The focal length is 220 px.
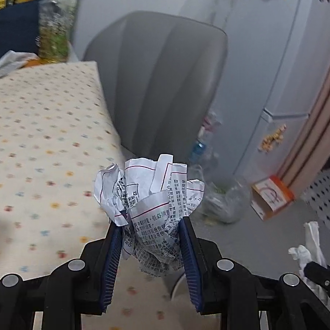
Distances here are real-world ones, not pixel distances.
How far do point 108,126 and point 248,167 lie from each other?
0.92m

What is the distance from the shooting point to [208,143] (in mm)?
1149

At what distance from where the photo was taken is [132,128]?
735mm

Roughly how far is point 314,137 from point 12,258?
55.14 inches

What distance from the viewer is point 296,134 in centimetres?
114.8

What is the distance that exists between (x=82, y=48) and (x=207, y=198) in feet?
2.98

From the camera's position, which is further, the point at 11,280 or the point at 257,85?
the point at 257,85

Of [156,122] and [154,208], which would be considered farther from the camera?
[156,122]

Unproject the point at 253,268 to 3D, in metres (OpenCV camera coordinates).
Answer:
(0.448, 0.510, 0.966)

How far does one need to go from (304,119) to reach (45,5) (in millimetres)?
1302

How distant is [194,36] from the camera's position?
1.746 feet

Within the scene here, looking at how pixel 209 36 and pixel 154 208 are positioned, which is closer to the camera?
pixel 154 208

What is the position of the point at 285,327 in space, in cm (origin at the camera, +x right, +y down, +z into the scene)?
(3.8, 4.9, 4.8)

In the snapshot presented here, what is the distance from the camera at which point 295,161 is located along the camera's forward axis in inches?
49.11

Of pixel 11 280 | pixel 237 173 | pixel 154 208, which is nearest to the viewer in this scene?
pixel 11 280

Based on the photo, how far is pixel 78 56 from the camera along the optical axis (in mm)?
894

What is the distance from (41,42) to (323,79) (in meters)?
1.29

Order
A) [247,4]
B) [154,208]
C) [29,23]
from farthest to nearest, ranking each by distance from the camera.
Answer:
[247,4], [29,23], [154,208]

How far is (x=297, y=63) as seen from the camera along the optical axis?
2.409 ft

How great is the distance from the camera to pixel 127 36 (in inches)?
24.87

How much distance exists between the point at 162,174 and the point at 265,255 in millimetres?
1156

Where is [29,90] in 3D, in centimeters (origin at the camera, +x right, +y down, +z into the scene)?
(-27.2, -15.4, 37.7)

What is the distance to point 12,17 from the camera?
422mm
